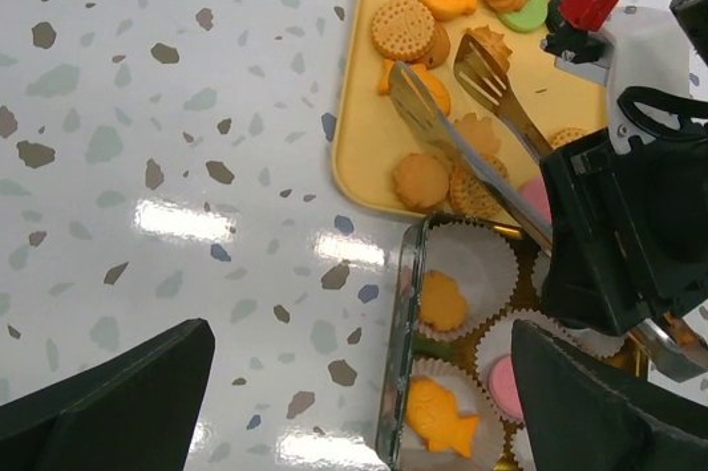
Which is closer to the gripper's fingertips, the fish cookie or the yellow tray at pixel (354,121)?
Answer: fish cookie
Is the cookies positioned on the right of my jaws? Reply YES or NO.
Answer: YES
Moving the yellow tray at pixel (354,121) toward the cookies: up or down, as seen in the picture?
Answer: up
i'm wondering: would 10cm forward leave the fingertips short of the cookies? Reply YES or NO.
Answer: YES
